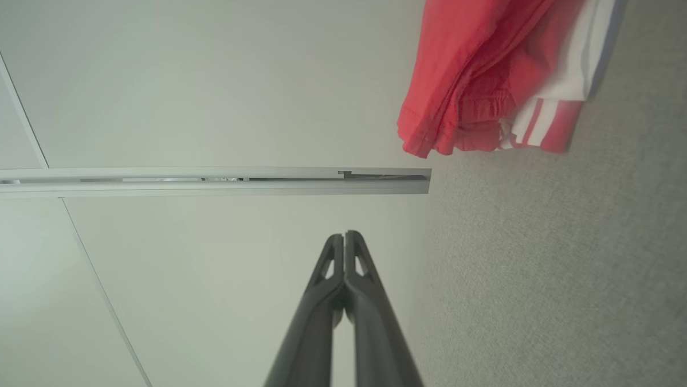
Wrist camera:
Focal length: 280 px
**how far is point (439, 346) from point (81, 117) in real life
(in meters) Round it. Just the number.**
0.90

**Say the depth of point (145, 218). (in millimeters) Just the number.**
753

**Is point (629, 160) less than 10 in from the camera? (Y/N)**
Y

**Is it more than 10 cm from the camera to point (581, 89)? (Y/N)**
Y

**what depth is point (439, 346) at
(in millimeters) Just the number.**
333

